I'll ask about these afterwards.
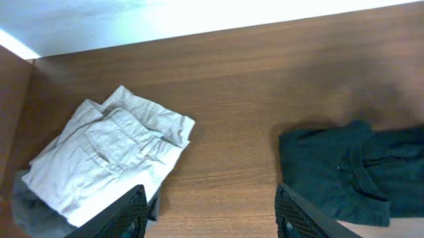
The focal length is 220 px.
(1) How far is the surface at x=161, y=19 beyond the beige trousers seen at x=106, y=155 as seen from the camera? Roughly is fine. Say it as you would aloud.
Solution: One hundred thirty-five millimetres.
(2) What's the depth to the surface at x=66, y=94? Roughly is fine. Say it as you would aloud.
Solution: Six hundred ten millimetres.
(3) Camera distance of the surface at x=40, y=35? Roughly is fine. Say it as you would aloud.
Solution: Five hundred ninety-two millimetres.
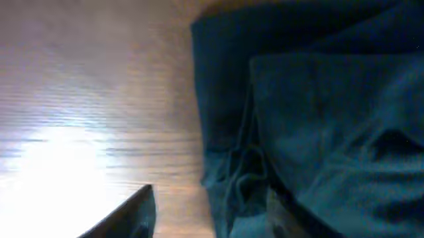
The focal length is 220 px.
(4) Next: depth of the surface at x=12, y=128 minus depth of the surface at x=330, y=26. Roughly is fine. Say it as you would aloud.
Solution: Twenty-two millimetres.
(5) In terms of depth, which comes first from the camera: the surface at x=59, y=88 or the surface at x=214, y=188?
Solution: The surface at x=59, y=88.
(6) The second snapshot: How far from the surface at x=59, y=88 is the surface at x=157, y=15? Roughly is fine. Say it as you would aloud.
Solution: Seventy millimetres.
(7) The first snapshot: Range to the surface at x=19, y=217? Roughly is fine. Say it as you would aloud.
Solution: Four hundred fifty-two millimetres.
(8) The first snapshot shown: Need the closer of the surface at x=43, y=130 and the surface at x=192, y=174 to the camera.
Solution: The surface at x=192, y=174.
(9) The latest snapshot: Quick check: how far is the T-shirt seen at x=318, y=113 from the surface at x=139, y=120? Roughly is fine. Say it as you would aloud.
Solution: One hundred six millimetres.
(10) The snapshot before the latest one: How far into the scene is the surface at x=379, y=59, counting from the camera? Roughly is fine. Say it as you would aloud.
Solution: Five hundred eleven millimetres.
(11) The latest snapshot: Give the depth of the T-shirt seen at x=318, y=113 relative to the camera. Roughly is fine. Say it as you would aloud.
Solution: One hundred twenty-four millimetres.
